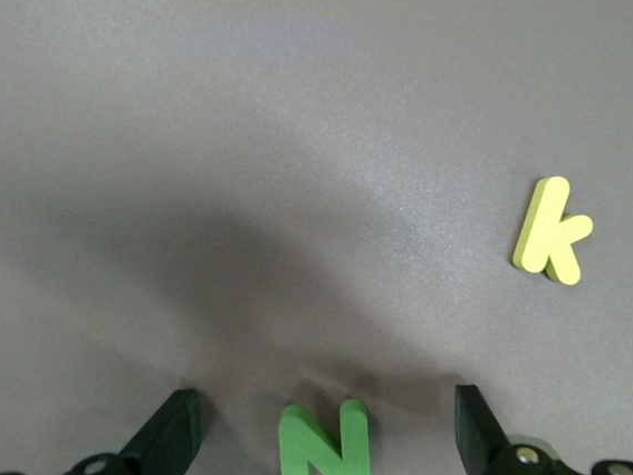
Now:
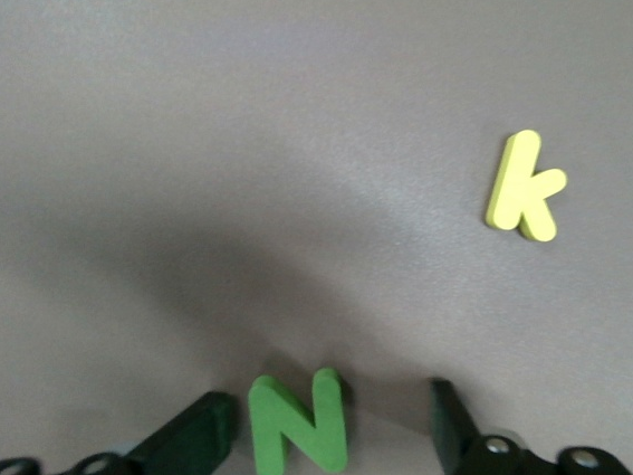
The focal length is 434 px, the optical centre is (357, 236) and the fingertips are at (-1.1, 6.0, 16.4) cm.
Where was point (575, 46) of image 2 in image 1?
[606, 93]
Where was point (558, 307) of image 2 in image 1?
[578, 346]
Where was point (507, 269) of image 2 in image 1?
[531, 308]
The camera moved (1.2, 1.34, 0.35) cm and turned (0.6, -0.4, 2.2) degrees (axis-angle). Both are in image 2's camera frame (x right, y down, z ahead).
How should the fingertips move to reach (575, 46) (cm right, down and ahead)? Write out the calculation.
Match in image 1: (606, 93)
Lens distortion: small
Without the rotation = (606, 93) rotated by (-0.6, 0.4, -2.2) degrees = (604, 88)
Shift in y = 88 - 46 = 42 px
Pixels from centre = 88 - 236 = -148 px
Depth = (focal length * move down - pixels from centre * move ahead) / shift = (434 * 1.34 - (-148) * 0.35) / 42 = (581.56 - (-51.8)) / 42 = 633.36 / 42 = 15.1 cm
Right of the camera = (x - centre x) * depth / focal length = (575 - 357) * 15.1 / 434 = 7.6 cm
Down from the camera = (y - centre y) * depth / focal length = (46 - 236) * 15.1 / 434 = -6.6 cm
From the fingertips = (right, down, depth) - fingertips = (7.6, -6.6, 15.1) - (-1.1, 6.0, 16.4) = (8.7, -12.6, -1.3) cm
Is that point where the fingertips would close? no
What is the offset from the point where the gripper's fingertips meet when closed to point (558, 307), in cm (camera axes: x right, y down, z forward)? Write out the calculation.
Match in image 1: (578, 346)
Lens distortion: small
Without the rotation = (578, 346) rotated by (-0.6, 0.4, -2.2) degrees = (587, 343)
Shift in y = 343 - 307 = 36 px
Pixels from centre = 343 - 236 = 107 px
Depth = (focal length * move down - pixels from centre * move ahead) / shift = (434 * 1.34 - 107 * 0.35) / 36 = (581.56 - 37.45) / 36 = 544.11 / 36 = 15.1 cm
Right of the camera = (x - centre x) * depth / focal length = (558 - 357) * 15.1 / 434 = 7.0 cm
Down from the camera = (y - centre y) * depth / focal length = (307 - 236) * 15.1 / 434 = 2.5 cm
From the fingertips = (right, down, depth) - fingertips = (7.0, 2.5, 15.1) - (-1.1, 6.0, 16.4) = (8.1, -3.5, -1.3) cm
Is that point where the fingertips would close? no
